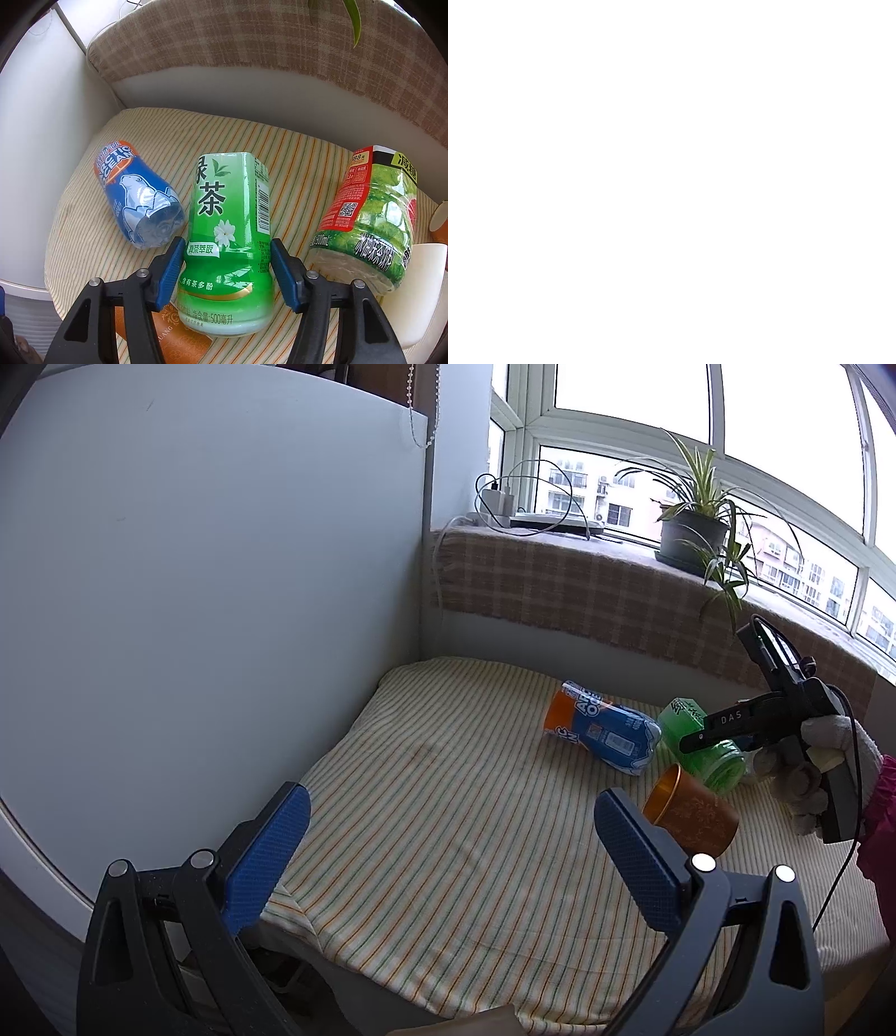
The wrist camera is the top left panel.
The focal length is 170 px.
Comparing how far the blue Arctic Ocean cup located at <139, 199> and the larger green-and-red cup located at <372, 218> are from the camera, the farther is the blue Arctic Ocean cup.
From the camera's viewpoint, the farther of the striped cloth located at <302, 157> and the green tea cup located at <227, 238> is the striped cloth.
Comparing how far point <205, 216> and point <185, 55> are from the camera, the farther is point <185, 55>.
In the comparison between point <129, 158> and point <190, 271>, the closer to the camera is point <190, 271>.
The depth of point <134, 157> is 158 millimetres.
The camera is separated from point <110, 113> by 351 millimetres.
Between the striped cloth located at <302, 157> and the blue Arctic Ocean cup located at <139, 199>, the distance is 169 millimetres.
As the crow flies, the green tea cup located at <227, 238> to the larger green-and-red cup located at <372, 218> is 85 millimetres.
